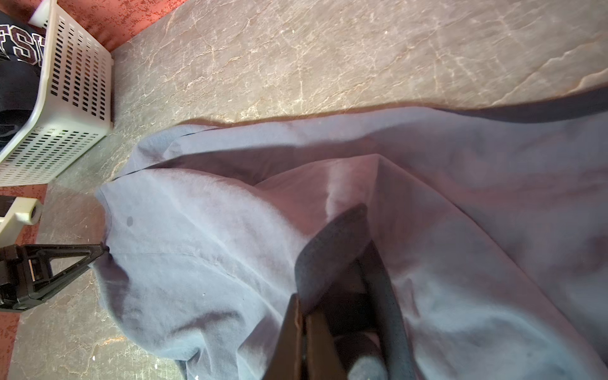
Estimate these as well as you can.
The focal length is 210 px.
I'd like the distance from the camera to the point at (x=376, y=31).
Approx. 21.1 centimeters.
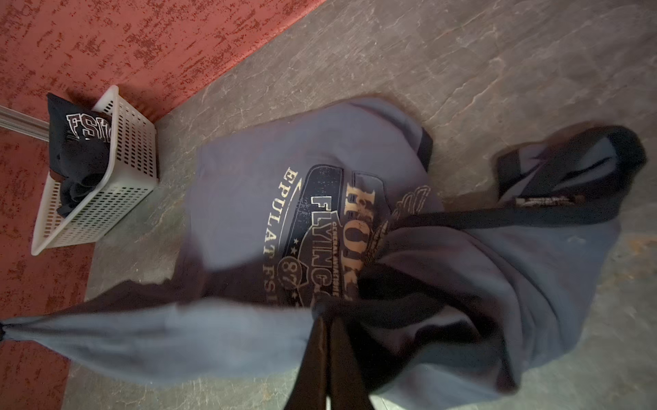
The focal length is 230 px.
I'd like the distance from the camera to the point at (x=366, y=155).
Approx. 27.8 centimeters.
